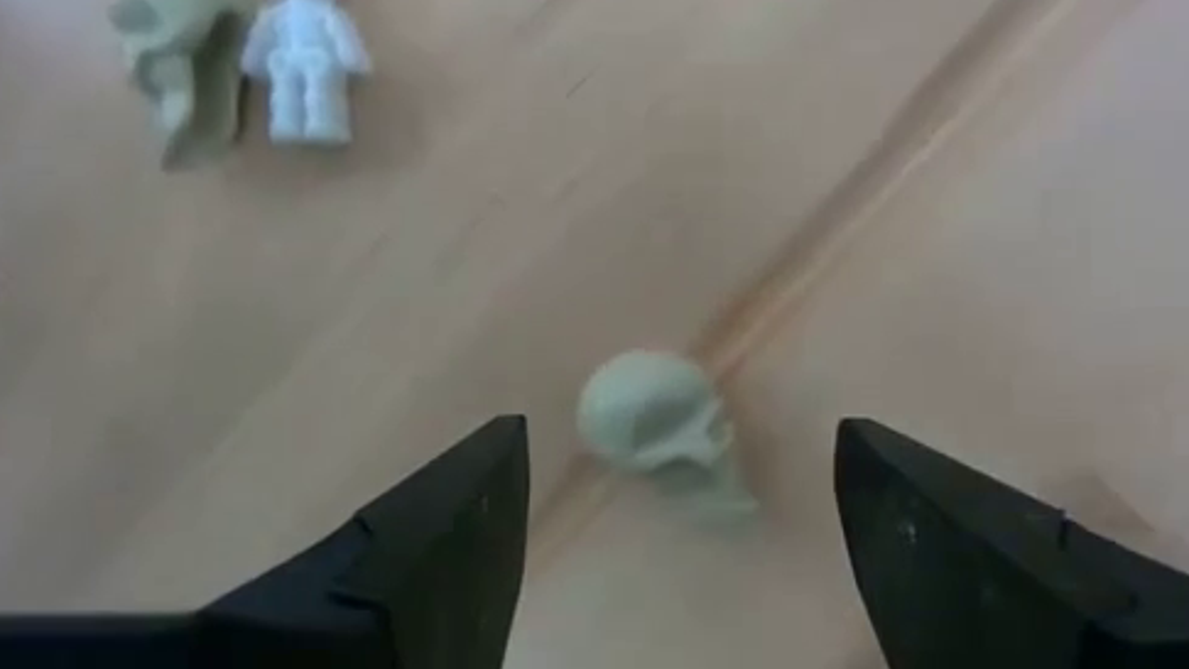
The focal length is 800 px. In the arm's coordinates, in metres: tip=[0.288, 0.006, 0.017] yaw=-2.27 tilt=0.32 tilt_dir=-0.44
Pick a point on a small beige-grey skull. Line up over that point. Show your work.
Small beige-grey skull: pixel (655, 417)
Spot straight below the gripper: (686, 435)
Gap right in the picture ≈ -0.004 m
Gap up in the picture ≈ 0.003 m
Picture right, in the arm's axes = (cos(yaw), sin(yaw)) = (cos(-2.27), sin(-2.27)) = (-0.644, -0.765)
Picture up, in the arm's axes = (-sin(yaw), cos(yaw)) = (0.765, -0.644)
Move = gap right × picture right + gap up × picture up = -0.004 × (-0.644, -0.765) + 0.003 × (0.765, -0.644) = (0.005, 0.001) m
New position = tip + move = (0.288, 0.006) + (0.005, 0.001) = (0.293, 0.007) m
Length of the move = √(0.005² + 0.001²) = 0.005 m
Lined up already (within 0.02 m)? 0.005 < 0.02, so yes
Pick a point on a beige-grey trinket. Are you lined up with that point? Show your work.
Beige-grey trinket: pixel (185, 55)
Spot straight below the gripper: (686, 435)
Gap right in the picture ≈ -0.079 m
Gap up in the picture ≈ 0.060 m
Picture right, in the arm's axes = (cos(yaw), sin(yaw)) = (cos(-2.27), sin(-2.27)) = (-0.644, -0.765)
Picture up, in the arm's axes = (-sin(yaw), cos(yaw)) = (0.765, -0.644)
Move = gap right × picture right + gap up × picture up = -0.079 × (-0.644, -0.765) + 0.060 × (0.765, -0.644) = (0.097, 0.022) m
New position = tip + move = (0.288, 0.006) + (0.097, 0.022) = (0.385, 0.028) m
Length of the move = √(0.097² + 0.022²) = 0.099 m
Lined up (within 0.02 m)? 0.099 ≥ 0.02, so no
